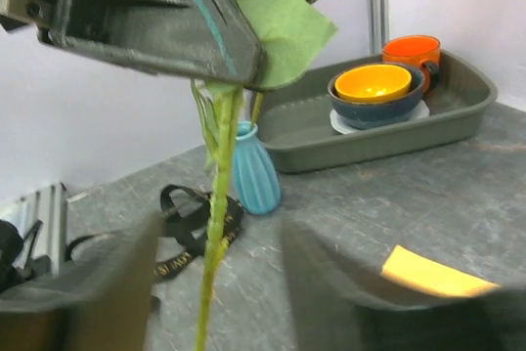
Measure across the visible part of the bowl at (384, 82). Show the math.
True size ≈ 11.1 cm
Edge pixels: (335, 82), (410, 82)
Size in pixels = 410 - 335 = 75 px
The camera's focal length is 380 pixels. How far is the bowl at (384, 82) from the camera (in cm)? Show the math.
Distance from the camera = focal length * true size / size in pixels = 380 * 11.1 / 75 = 56.2 cm
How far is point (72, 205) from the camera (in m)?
0.669
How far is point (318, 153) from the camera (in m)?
0.541
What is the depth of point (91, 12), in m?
0.149
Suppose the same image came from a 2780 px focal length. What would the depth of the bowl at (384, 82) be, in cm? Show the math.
Distance from the camera = focal length * true size / size in pixels = 2780 * 11.1 / 75 = 411.4 cm
